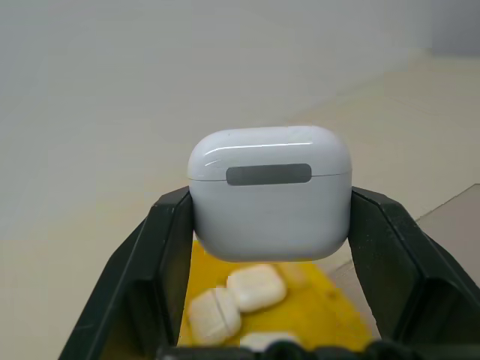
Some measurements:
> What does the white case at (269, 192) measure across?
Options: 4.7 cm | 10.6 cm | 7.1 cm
4.7 cm
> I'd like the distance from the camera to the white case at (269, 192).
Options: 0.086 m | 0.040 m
0.086 m
